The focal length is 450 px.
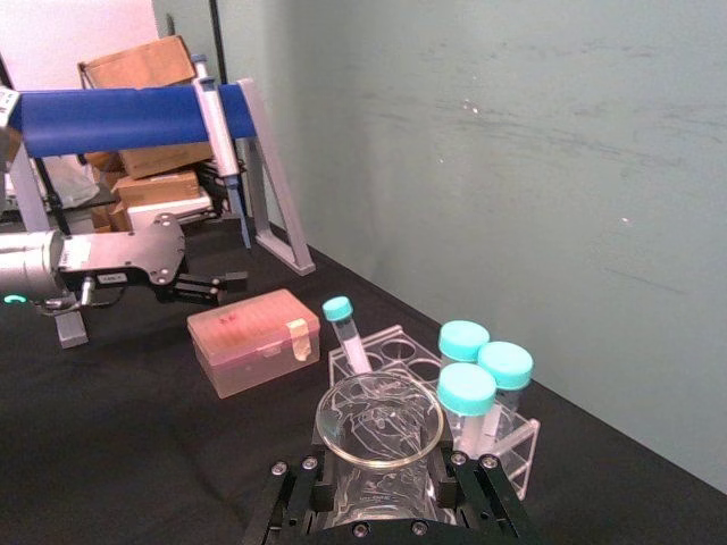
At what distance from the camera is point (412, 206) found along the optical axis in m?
1.080

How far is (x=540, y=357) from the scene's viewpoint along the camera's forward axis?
0.903 meters

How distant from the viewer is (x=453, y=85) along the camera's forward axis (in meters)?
0.875

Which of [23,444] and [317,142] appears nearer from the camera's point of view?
[23,444]

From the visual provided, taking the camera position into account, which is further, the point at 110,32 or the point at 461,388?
the point at 110,32

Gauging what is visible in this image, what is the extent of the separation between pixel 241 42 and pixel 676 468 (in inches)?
66.78

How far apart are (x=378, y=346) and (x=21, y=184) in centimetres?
40.8

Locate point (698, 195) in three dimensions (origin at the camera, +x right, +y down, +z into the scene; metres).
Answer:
(0.454, -0.106, 0.598)

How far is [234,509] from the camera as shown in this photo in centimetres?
32.5

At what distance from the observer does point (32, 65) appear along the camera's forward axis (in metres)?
1.884

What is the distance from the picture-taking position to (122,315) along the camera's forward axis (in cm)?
56.8

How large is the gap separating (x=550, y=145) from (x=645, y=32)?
20.1cm

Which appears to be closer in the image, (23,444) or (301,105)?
(23,444)

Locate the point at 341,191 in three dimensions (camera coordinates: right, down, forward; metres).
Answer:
(-0.060, -0.244, 1.320)

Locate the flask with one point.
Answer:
(377, 437)

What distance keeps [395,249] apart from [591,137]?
1.918 feet

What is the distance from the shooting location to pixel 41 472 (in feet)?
1.171

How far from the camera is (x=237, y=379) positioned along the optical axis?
1.419 feet
